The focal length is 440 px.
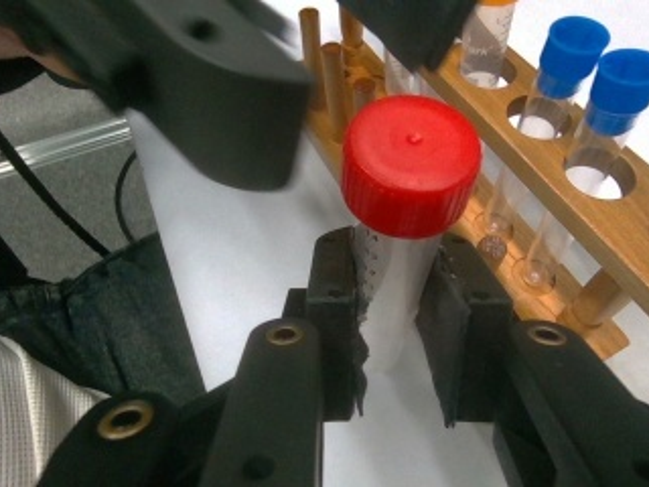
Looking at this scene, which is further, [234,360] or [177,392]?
[177,392]

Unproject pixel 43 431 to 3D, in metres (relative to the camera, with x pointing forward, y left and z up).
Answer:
(0.220, 0.136, -0.091)

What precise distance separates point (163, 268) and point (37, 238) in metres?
0.957

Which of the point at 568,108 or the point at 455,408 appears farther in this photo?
the point at 568,108

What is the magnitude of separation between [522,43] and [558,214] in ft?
0.749

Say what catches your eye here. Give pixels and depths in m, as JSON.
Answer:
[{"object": "red-capped tube", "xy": [402, 279], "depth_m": 0.076}]

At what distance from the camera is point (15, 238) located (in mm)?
1078

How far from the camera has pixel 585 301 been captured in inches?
6.34

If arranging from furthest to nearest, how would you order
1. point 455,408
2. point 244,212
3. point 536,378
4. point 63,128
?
point 63,128
point 244,212
point 455,408
point 536,378

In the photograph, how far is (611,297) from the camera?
14.6cm

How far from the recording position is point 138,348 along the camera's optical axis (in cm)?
27.2

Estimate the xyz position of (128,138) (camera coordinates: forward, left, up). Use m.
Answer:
(1.224, 0.532, 0.285)

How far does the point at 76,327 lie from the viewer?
0.288m

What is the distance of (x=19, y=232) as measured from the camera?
42.79 inches

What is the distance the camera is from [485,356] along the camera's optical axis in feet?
0.243

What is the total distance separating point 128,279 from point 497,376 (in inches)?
10.96

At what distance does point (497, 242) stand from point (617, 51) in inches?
4.06

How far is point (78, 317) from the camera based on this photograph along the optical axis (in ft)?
0.957
